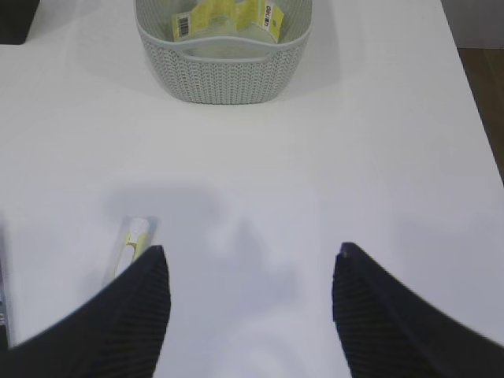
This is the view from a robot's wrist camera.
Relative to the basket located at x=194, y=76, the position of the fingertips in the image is lower.
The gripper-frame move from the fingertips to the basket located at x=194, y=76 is 2 inches left, 0 inches up and 10 inches forward.
